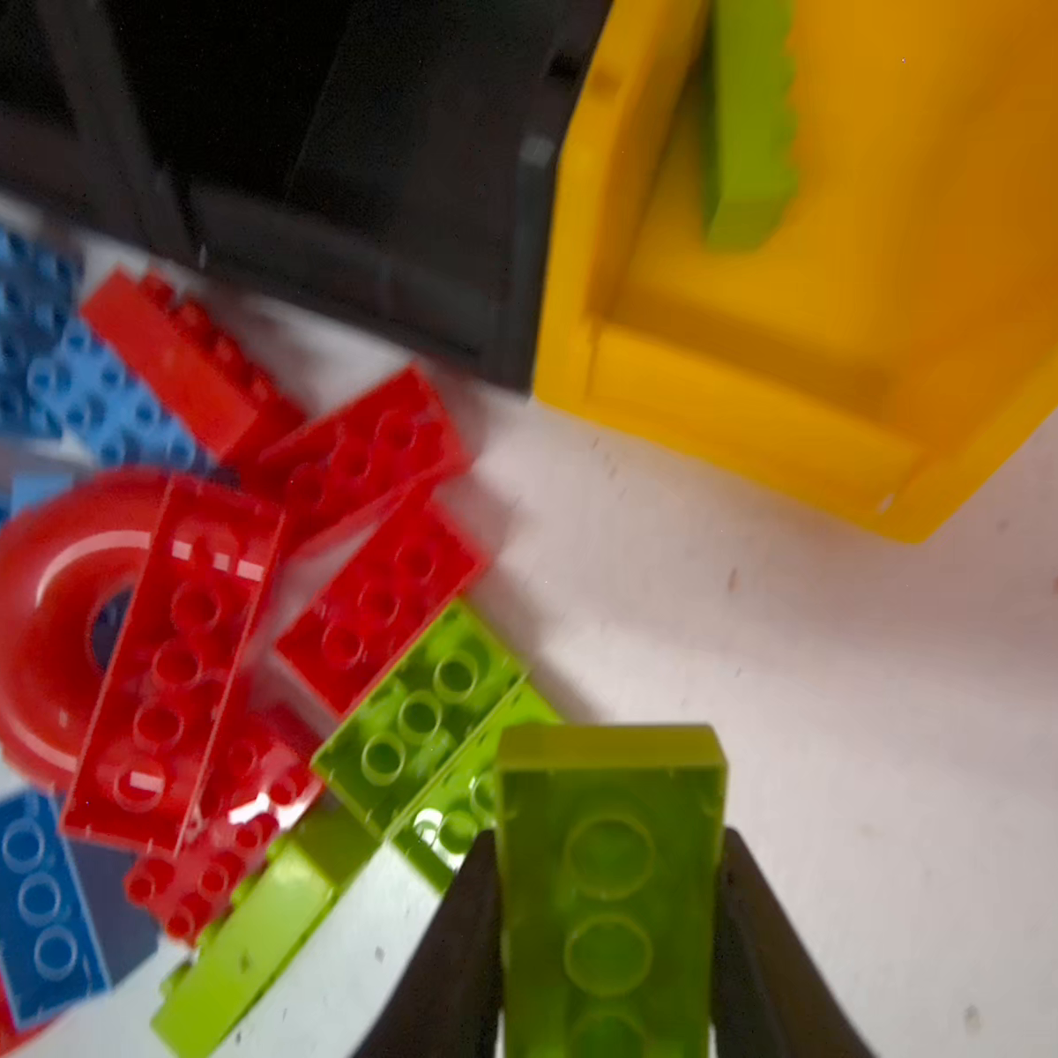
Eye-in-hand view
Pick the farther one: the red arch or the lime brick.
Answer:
The red arch
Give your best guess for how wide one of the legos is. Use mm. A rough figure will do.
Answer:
31 mm
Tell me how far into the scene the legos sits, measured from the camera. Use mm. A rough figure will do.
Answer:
188 mm
